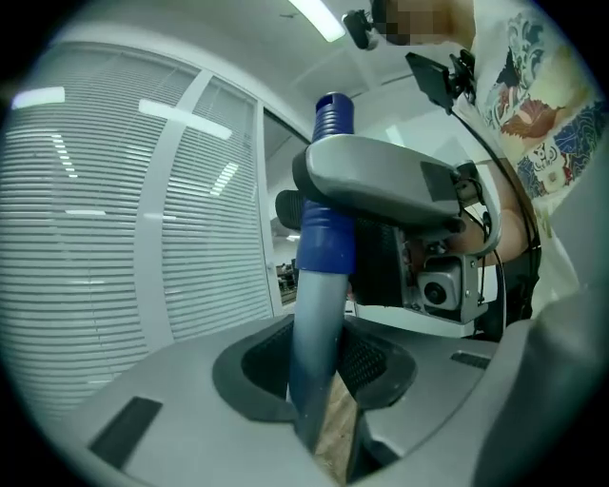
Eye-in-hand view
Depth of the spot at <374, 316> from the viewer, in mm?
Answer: 1253 millimeters
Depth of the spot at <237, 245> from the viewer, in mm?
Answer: 548 millimeters
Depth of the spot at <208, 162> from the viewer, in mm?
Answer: 500 millimeters
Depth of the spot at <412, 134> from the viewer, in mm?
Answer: 1014 millimeters
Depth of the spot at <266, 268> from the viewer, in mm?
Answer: 632 millimeters
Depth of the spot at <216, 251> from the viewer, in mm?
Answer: 477 millimeters
